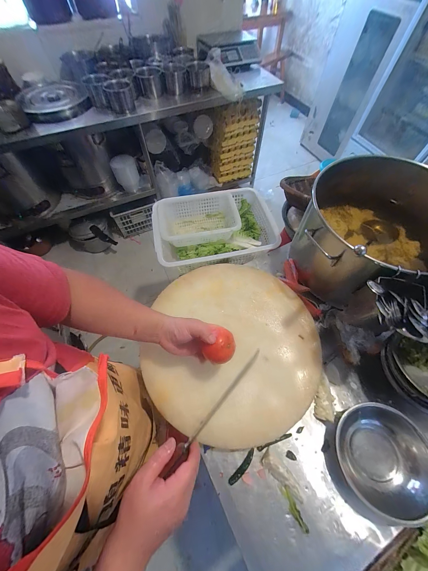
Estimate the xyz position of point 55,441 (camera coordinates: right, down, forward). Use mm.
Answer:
(-150, 147, 199)

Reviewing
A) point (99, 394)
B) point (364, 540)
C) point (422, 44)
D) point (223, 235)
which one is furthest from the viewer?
point (422, 44)

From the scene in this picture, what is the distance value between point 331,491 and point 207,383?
11.47 inches

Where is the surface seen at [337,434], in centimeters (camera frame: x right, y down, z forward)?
(24.8, 29.7, 42.1)

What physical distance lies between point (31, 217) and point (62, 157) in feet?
1.430

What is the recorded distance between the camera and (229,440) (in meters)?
0.390

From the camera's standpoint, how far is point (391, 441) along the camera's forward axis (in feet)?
1.337

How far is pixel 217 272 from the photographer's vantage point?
1.861 feet

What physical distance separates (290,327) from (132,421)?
379mm

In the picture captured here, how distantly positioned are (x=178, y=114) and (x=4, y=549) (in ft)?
4.927

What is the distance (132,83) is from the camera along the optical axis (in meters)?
0.936

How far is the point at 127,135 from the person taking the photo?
111.0 centimetres

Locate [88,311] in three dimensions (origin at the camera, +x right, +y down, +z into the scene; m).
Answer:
(-0.202, 0.042, 0.340)

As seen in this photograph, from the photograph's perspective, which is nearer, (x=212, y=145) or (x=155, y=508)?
(x=155, y=508)

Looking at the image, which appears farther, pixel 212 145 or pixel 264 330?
pixel 212 145

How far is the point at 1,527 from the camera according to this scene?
0.493 ft

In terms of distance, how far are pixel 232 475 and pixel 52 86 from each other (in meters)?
1.612

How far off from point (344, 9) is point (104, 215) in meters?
2.268

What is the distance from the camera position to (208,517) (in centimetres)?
90.3

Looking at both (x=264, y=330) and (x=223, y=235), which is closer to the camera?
(x=264, y=330)

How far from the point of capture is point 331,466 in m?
0.405

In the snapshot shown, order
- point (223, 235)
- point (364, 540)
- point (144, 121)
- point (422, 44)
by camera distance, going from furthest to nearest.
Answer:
point (422, 44) > point (144, 121) > point (223, 235) > point (364, 540)

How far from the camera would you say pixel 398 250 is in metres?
0.540
